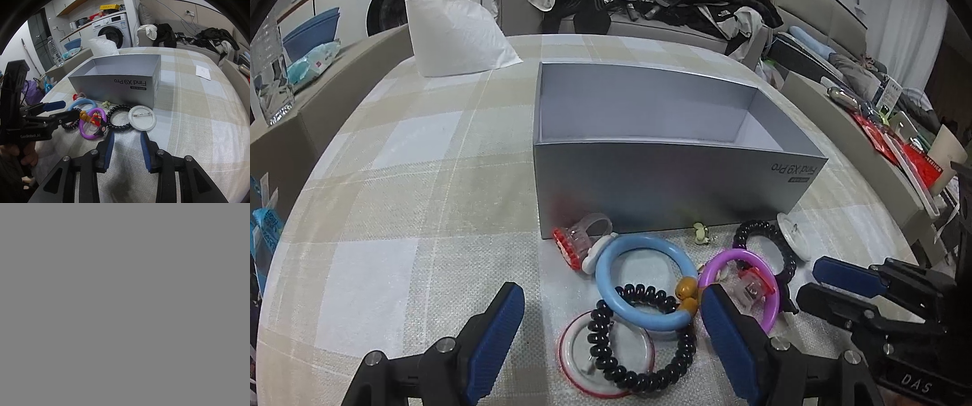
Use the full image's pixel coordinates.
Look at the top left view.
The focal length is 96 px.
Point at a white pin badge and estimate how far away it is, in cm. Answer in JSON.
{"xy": [142, 120], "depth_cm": 13.9}
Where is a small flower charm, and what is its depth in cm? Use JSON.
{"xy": [106, 104], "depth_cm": 17.7}
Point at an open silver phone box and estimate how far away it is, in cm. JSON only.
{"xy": [117, 87], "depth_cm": 14.5}
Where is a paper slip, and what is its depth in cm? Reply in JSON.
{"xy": [203, 72], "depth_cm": 21.0}
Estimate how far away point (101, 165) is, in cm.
6.5
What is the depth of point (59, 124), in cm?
10.8
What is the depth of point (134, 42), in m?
1.183
